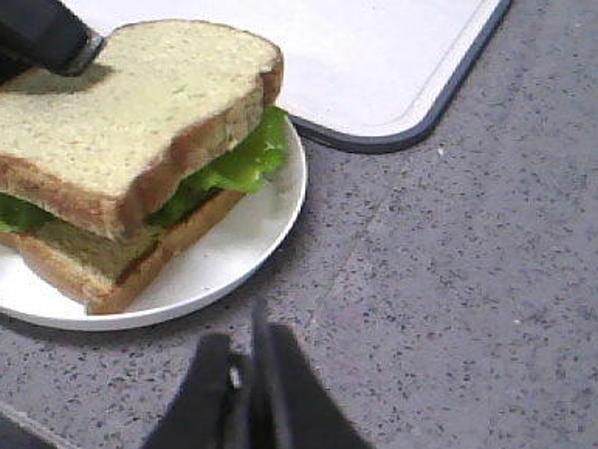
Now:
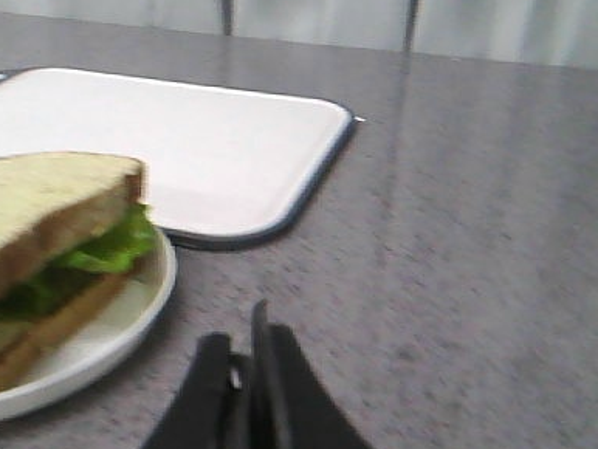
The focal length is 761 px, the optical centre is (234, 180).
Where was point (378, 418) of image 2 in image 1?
[503, 386]
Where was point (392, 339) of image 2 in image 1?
[528, 296]
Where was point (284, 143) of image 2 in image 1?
[432, 16]
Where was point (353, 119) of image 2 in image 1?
out of view
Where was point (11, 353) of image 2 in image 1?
[145, 261]
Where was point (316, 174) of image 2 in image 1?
[465, 65]
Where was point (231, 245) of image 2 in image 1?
[366, 148]
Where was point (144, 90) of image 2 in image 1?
out of view
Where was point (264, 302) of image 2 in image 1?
[395, 226]
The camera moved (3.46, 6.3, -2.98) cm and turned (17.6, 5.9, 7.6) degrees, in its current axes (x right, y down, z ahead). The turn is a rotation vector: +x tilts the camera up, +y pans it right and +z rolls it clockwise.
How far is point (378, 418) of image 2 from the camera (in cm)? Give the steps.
In image 1: (503, 386)
Lens distortion: small
With the camera's turn undone = (503, 386) rotated by (-17.6, -5.9, -7.6) degrees = (491, 617)
Shift in y = 617 - 418 = 199 px
Pixels from centre = 617 - 180 = 437 px
Depth = (focal length · move down - pixels from centre · move ahead) / shift = (761 · 6.3 - 437 · (-2.98)) / 199 = (4794.3 - (-1302.26)) / 199 = 6096.56 / 199 = 30.6 cm
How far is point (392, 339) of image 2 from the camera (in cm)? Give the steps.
In image 1: (528, 296)
Lens distortion: small
With the camera's turn undone = (528, 296) rotated by (-17.6, -5.9, -7.6) degrees = (492, 506)
Shift in y = 506 - 339 = 167 px
Pixels from centre = 506 - 180 = 326 px
Depth = (focal length · move down - pixels from centre · move ahead) / shift = (761 · 6.3 - 326 · (-2.98)) / 167 = (4794.3 - (-971.48)) / 167 = 5765.78 / 167 = 34.5 cm
